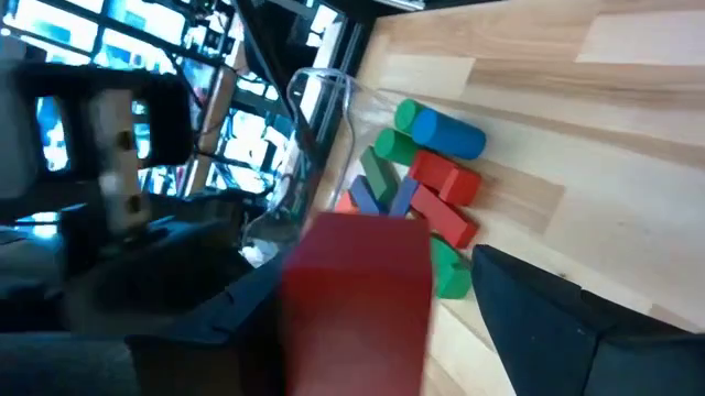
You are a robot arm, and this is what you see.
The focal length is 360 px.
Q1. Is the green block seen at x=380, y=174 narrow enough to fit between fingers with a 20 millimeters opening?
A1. No.

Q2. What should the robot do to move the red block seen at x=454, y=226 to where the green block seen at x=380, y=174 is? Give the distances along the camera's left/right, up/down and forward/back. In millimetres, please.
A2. Left: 57 millimeters; up: 52 millimeters; forward: 97 millimeters.

